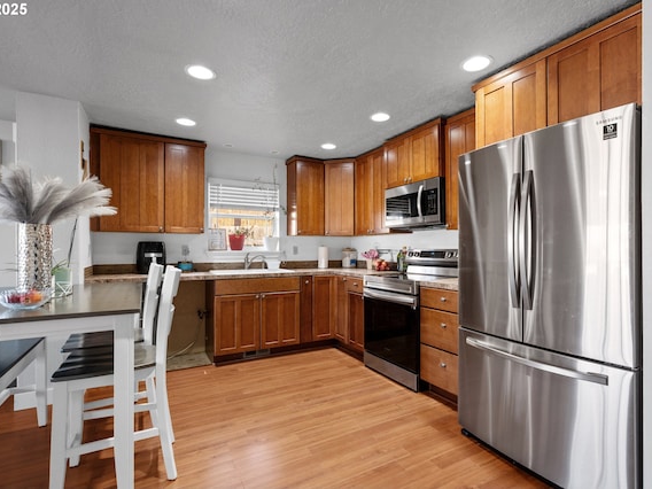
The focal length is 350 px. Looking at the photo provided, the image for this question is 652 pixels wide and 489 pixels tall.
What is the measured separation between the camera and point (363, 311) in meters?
3.61

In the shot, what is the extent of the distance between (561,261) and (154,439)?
8.30 feet

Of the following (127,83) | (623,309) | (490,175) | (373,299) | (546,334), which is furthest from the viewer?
(373,299)

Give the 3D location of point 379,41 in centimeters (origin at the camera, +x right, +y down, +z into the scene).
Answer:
(31, -116, 201)

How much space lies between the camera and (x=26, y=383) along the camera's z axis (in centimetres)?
294

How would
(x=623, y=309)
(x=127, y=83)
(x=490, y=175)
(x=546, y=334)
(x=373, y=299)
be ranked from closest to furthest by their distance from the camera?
(x=623, y=309) < (x=546, y=334) < (x=490, y=175) < (x=127, y=83) < (x=373, y=299)

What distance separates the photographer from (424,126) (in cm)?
327

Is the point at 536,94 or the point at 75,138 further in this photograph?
the point at 75,138

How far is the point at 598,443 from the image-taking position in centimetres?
149

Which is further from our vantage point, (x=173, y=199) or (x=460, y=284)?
(x=173, y=199)

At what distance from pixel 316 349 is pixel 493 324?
250 centimetres

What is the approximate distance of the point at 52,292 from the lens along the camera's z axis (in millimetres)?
1798

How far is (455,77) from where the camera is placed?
7.88 ft

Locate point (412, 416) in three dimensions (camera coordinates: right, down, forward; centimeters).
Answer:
(61, 120, 244)

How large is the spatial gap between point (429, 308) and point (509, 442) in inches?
40.8

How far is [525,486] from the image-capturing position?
171 centimetres

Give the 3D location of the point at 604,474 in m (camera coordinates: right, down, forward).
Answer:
(1.21, 1.00, 1.47)

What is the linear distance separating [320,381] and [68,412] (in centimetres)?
188

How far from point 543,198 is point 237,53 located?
1920 mm

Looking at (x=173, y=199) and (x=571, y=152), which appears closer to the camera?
(x=571, y=152)

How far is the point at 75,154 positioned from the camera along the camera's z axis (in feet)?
9.69

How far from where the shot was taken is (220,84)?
257cm

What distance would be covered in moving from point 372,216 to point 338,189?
2.38 ft
